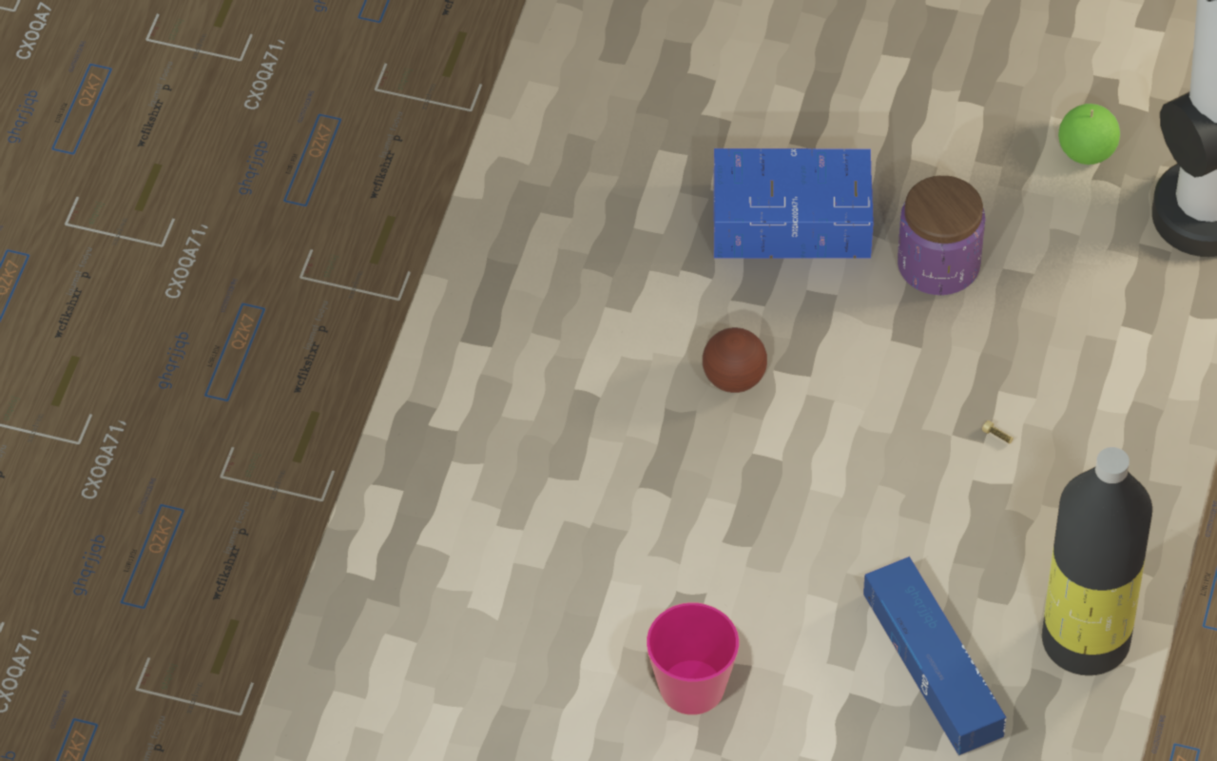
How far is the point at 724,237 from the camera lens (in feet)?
15.398

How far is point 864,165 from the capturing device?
4713 mm

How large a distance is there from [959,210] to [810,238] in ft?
0.543

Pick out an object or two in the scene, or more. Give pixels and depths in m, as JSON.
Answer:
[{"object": "ball", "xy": [734, 360], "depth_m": 4.575}, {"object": "box", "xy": [793, 203], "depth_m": 4.686}]

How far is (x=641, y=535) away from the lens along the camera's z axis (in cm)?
452.7

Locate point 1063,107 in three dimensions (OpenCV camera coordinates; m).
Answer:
(0.486, -0.292, 4.837)

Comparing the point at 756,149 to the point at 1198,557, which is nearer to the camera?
the point at 756,149

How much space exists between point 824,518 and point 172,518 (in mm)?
1085

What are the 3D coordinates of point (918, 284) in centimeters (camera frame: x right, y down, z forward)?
(32.1, -9.9, 468.4)

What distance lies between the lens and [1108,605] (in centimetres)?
432.4

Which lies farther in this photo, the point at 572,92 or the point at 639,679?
the point at 572,92

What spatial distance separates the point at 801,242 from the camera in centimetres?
469.9

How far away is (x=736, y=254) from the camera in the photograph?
185.73 inches

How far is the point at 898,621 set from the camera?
4421 millimetres

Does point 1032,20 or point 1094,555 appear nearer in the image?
point 1094,555

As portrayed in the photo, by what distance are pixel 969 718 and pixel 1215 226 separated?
0.657 meters

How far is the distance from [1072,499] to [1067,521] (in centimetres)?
2.2

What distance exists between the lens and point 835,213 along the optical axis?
4.678 m
